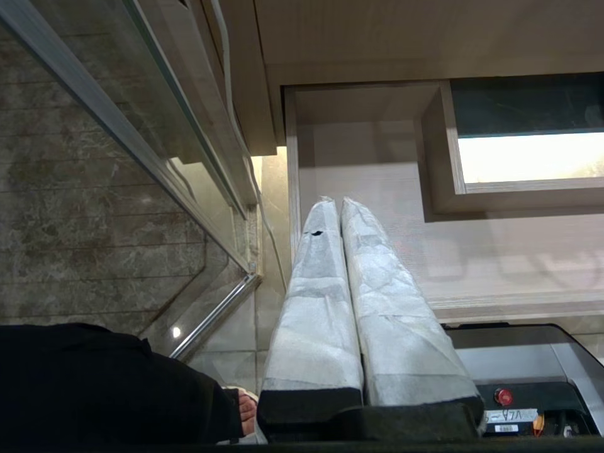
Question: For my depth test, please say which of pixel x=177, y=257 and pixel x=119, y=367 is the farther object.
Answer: Pixel x=177, y=257 lies farther out.

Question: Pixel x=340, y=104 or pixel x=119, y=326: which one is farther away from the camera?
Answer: The farther one is pixel x=119, y=326.

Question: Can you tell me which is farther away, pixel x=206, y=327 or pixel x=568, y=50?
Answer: The farther one is pixel x=206, y=327.

